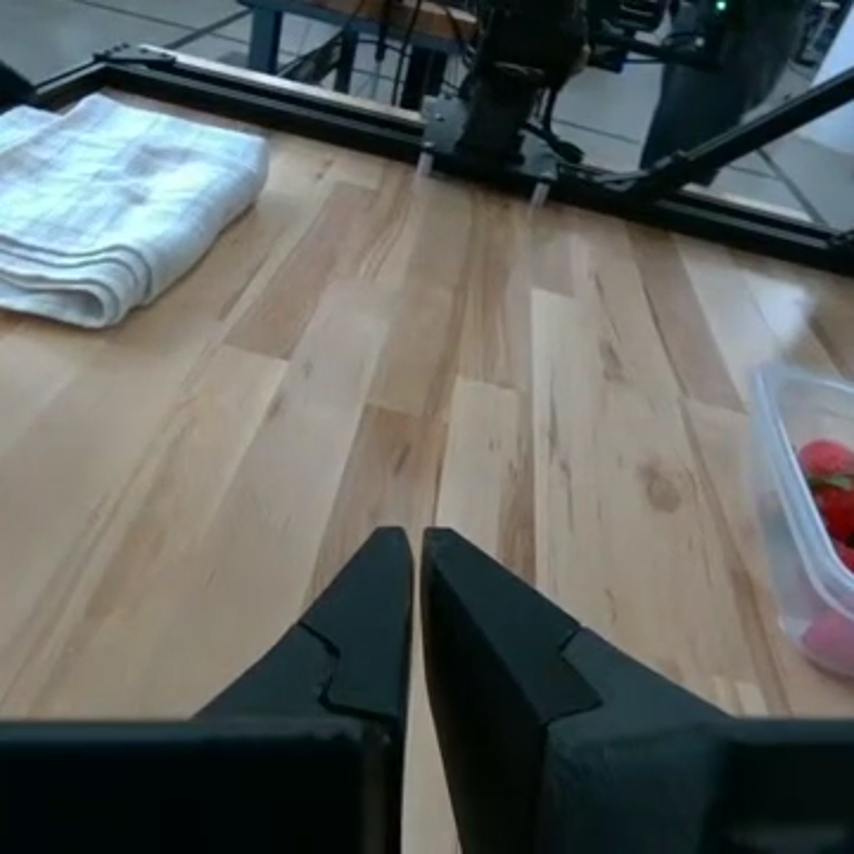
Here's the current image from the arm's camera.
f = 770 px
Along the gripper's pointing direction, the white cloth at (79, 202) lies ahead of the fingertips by 15.0 in.
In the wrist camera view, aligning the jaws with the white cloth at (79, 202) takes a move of 7.0 in to the left and 1.1 in up.
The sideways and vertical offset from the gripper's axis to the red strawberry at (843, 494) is 8.5 in to the right and 3.6 in down.
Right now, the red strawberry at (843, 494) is 12.9 in from the gripper tips.
